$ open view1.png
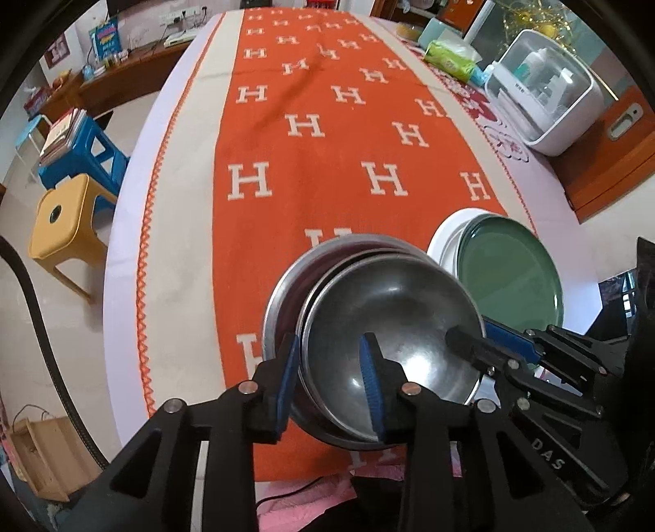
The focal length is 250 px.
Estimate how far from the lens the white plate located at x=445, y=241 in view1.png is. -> Somewhere near 8.6 in.
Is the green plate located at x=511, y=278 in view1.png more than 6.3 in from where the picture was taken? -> Yes
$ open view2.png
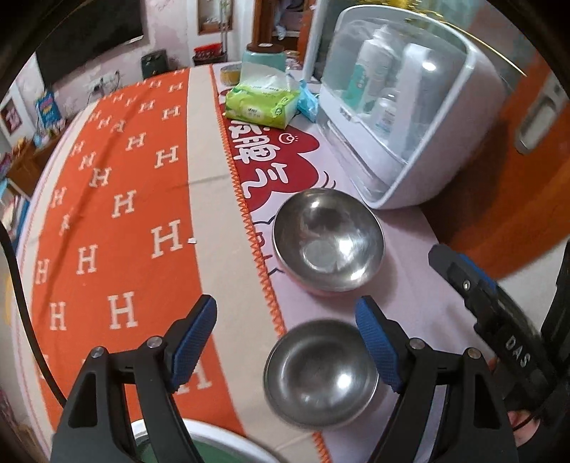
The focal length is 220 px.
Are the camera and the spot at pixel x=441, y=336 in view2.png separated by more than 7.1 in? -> Yes
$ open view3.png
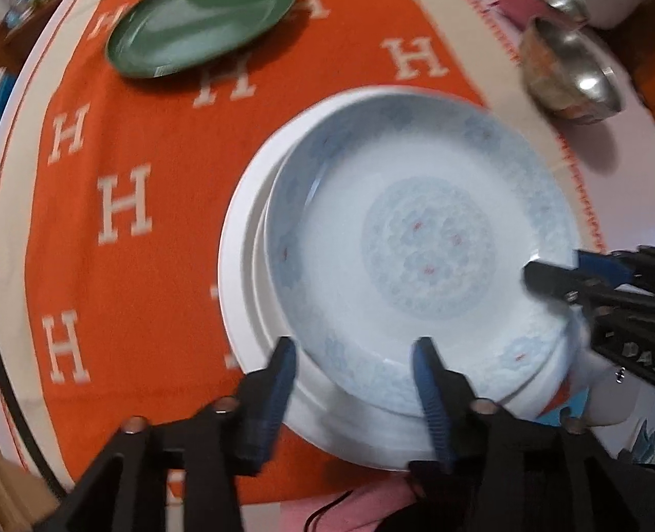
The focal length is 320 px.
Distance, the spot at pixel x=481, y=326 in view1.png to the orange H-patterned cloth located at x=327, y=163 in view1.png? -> Approximately 8.2 in.
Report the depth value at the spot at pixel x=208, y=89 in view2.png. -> Depth: 17.2 in.
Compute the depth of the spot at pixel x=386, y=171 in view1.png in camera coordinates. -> It's 10.1 in away.
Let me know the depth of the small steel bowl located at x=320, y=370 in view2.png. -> Approximately 7.1 in.
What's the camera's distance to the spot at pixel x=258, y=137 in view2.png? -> 14.1 in, roughly.
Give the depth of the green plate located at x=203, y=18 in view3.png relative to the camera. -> The depth is 8.0 in.
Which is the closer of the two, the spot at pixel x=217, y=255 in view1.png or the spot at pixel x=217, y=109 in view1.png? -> That's the spot at pixel x=217, y=255 in view1.png.
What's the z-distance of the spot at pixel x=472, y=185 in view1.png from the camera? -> I'd estimate 11.1 in.
